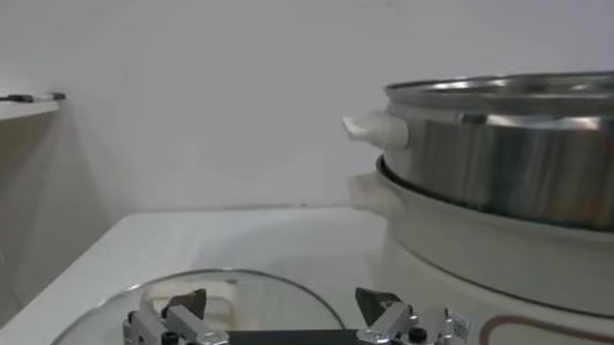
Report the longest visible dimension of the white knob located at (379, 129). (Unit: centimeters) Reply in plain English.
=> The object referred to as the white knob located at (379, 129) is roughly 4.7 centimeters long.
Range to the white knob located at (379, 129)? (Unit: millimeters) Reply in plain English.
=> The range from the camera to the white knob located at (379, 129) is 298 millimeters.
